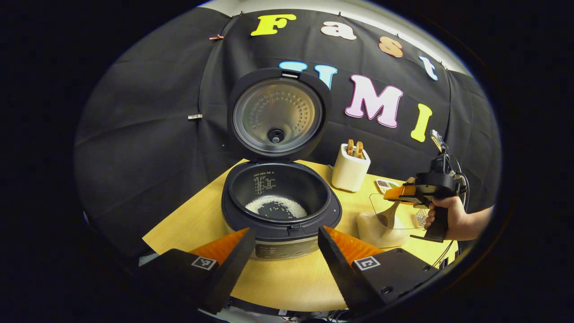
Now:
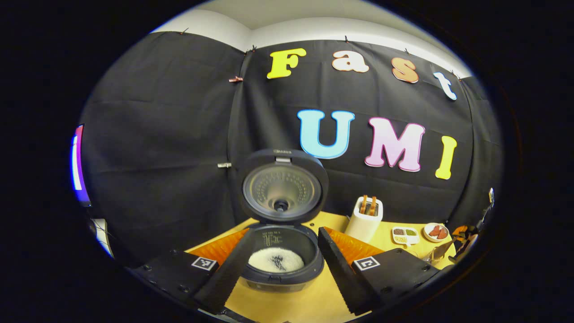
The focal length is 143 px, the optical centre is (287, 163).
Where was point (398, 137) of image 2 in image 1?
[378, 94]
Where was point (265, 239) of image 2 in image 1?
[256, 184]
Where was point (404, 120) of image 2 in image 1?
[384, 81]
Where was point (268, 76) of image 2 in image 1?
[252, 33]
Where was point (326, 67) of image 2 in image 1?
[314, 31]
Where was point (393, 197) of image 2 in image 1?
[372, 149]
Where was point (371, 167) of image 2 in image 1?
[350, 117]
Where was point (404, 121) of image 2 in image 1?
[384, 83]
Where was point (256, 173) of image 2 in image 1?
[252, 92]
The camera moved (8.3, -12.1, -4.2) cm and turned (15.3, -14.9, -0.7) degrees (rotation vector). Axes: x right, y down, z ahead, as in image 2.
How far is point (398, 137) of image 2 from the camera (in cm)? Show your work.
Match in image 1: (378, 94)
Lens distortion: too large to triangulate
Depth ≈ 61.7 cm
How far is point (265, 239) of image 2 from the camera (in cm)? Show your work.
Match in image 1: (256, 184)
Lens distortion: too large to triangulate
Depth ≈ 39.9 cm
